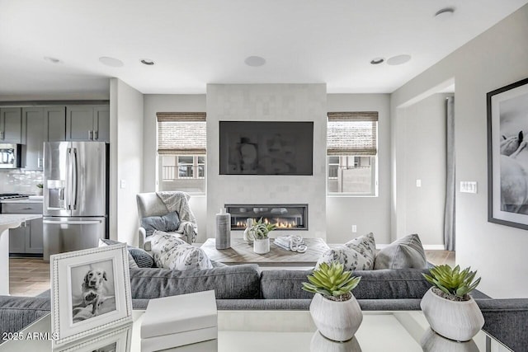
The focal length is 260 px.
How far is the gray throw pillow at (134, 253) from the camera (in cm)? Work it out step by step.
Opposite edges: (98, 245), (154, 263)
True span ≈ 32.9 cm
Span in pixels = √((154 − 98)² + (263 − 245)²) = 59 px
Distance from the camera = focal length × true span / span in pixels = 260 × 32.9 / 59 = 145.0 cm
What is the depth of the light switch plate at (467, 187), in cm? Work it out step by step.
Opposite edges: (459, 187), (477, 187)
True span ≈ 18.6 cm
Span in pixels = 477 − 459 = 18 px
Distance from the camera = focal length × true span / span in pixels = 260 × 18.6 / 18 = 268.7 cm
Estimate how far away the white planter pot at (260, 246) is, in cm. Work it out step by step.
Opposite edges: (253, 246), (270, 246)
True span ≈ 16.1 cm
Span in pixels = 270 − 253 = 17 px
Distance from the camera = focal length × true span / span in pixels = 260 × 16.1 / 17 = 246.2 cm
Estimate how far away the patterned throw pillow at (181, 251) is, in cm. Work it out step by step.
Opposite edges: (150, 251), (211, 261)
True span ≈ 34.2 cm
Span in pixels = √((211 − 150)² + (261 − 251)²) = 62 px
Distance from the camera = focal length × true span / span in pixels = 260 × 34.2 / 62 = 143.4 cm
